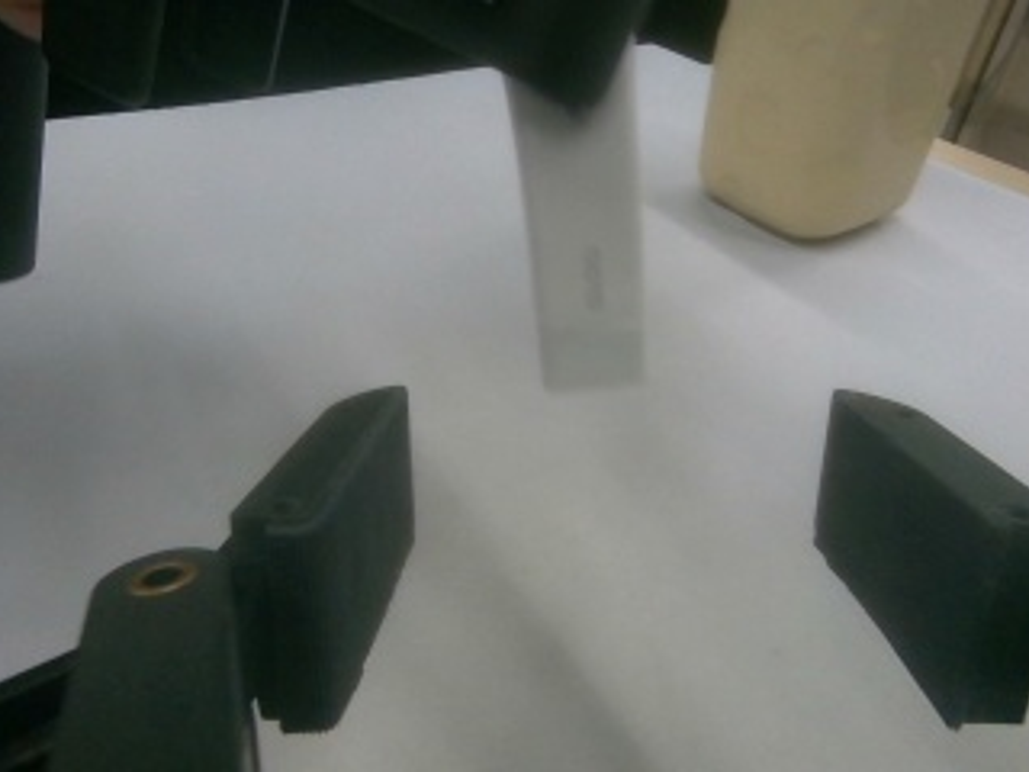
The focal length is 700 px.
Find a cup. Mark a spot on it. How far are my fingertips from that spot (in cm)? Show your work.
Where the fingertips would meet: pixel (610, 427), depth ≈ 11.2 cm
Cup: pixel (821, 110), depth ≈ 27.6 cm
Forward = object depth - fingertip depth = 27.6 - 11.2 = 16.4 cm
Right of the fingertips ≈ 9.7 cm
Down from the fingertips ≈ -11.6 cm
Distance = sqrt(forward^2 + right^2 + down^2) = sqrt(16.4^2 + 9.7^2 + (-11.6)^2) = 22.3 cm
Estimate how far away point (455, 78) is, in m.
0.470
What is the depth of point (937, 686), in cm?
7.7
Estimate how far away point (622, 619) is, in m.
0.168
